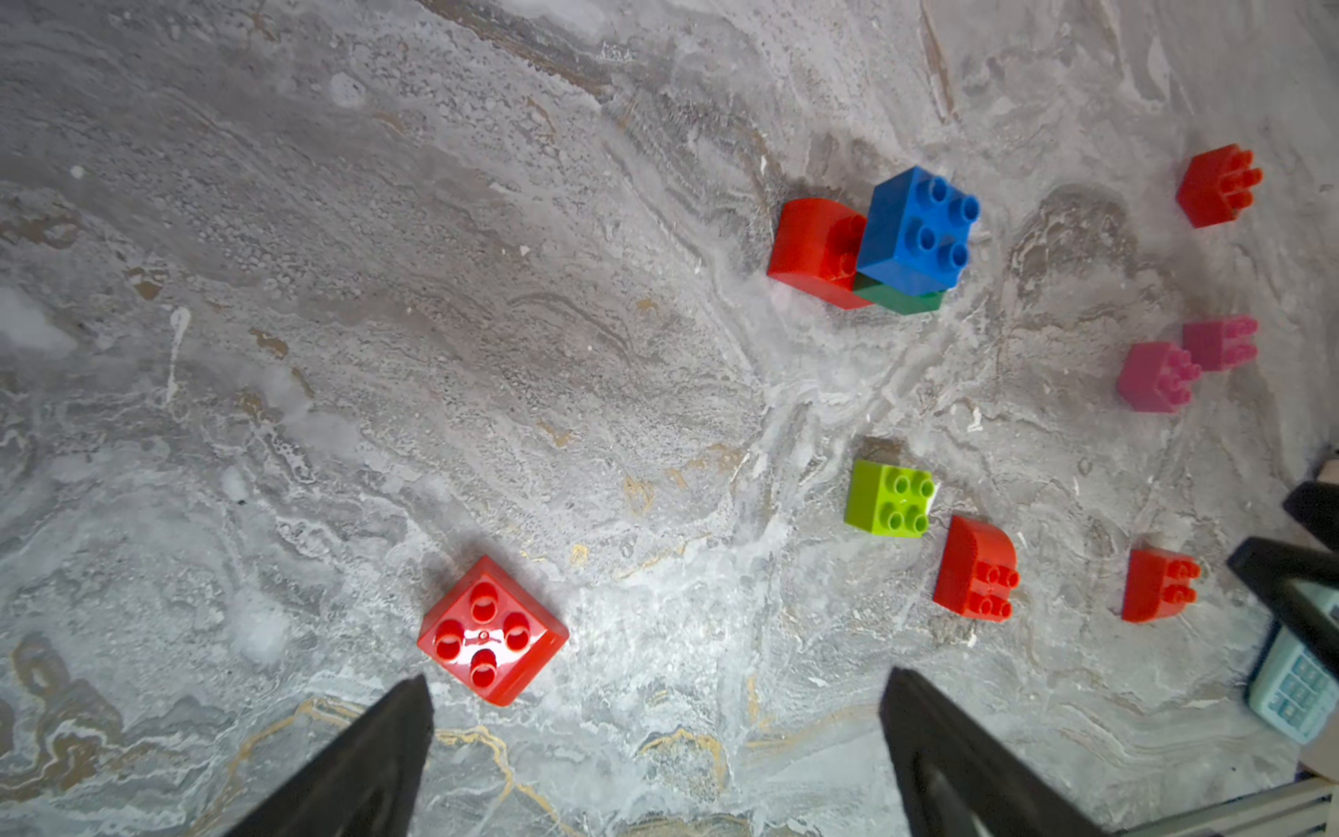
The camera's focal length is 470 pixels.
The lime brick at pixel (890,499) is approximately 0.039 meters in width.
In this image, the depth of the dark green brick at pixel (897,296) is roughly 0.194 meters.
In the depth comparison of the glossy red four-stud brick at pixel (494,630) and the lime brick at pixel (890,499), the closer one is the glossy red four-stud brick.
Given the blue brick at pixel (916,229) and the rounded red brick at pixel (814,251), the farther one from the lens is the rounded red brick.
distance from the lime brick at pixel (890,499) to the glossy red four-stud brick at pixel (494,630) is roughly 0.181 meters
